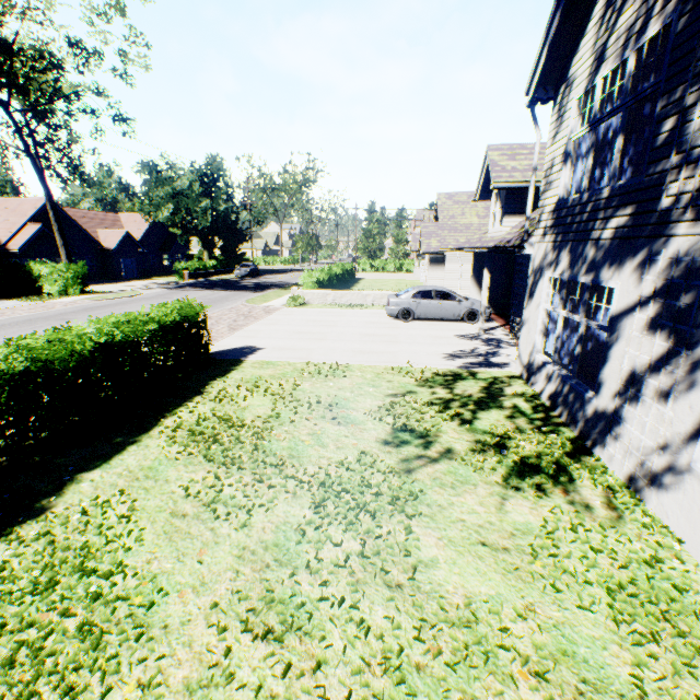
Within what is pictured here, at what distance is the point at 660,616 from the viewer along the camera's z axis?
3332 millimetres

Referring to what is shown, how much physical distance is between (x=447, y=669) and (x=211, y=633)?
82.0 inches

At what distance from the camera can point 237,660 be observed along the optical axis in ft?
9.73

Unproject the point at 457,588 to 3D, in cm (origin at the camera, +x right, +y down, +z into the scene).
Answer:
(111, 245, 359)

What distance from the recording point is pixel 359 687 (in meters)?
2.78

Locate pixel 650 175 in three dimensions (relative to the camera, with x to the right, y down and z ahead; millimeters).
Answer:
(4209, -2445, 4906)

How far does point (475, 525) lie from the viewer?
14.5 ft

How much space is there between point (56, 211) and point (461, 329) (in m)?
28.5

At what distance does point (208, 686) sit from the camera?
9.14 ft

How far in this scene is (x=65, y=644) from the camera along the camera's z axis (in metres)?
3.02

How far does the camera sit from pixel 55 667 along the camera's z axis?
9.48 ft

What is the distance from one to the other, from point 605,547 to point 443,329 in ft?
37.9

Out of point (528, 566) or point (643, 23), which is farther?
point (643, 23)

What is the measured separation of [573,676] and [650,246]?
5.12 metres

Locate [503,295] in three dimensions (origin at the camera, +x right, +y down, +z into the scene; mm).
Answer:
(8280, -2917, 18859)

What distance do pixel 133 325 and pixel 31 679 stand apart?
21.8ft

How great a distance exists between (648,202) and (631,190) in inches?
19.6

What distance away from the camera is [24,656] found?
2.98 meters

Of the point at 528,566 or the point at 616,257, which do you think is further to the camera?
the point at 616,257

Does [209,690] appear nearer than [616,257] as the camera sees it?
Yes

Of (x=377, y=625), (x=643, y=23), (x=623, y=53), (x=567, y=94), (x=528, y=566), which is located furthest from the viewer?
(x=567, y=94)

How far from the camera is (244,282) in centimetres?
3597

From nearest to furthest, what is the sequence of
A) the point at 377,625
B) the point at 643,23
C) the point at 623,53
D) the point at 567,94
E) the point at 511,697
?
1. the point at 511,697
2. the point at 377,625
3. the point at 643,23
4. the point at 623,53
5. the point at 567,94
